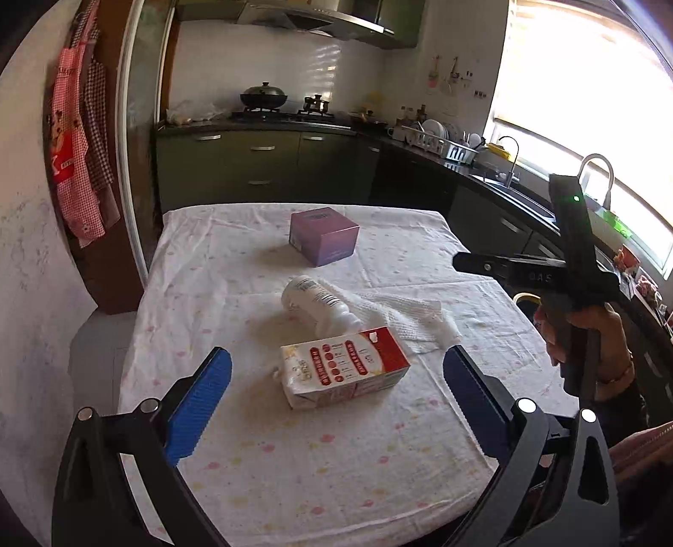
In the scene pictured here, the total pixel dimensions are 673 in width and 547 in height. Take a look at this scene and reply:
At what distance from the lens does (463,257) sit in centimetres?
21.9

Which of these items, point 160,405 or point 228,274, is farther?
point 228,274

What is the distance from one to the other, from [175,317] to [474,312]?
0.419 metres

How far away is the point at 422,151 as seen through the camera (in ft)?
4.361

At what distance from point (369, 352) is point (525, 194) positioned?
4.842ft

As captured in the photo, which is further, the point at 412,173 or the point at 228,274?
the point at 412,173

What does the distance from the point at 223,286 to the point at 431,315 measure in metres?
0.272

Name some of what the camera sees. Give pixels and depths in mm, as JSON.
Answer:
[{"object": "crumpled white paper towel", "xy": [405, 322], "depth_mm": 306}, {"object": "purple box", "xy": [324, 237], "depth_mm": 363}, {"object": "cloth-covered table", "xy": [320, 475], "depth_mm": 164}, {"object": "sink", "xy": [520, 190], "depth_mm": 1169}, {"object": "white bottle", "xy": [317, 305], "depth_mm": 264}, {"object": "red-and-white carton", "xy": [345, 373], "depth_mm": 215}]

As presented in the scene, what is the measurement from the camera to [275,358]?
0.252 m

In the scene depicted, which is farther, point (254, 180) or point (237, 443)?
point (254, 180)

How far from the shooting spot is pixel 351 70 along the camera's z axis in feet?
5.587

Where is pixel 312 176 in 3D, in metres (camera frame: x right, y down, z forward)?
(-0.156, -0.638, 1.633)

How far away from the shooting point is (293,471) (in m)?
0.164

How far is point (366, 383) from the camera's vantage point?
21.5 cm

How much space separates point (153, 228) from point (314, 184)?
1.049m

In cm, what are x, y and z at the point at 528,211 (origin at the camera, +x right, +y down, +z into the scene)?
(72.0, -23.5, 77.2)

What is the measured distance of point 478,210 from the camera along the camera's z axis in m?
0.952

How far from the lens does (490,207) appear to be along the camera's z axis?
902 millimetres
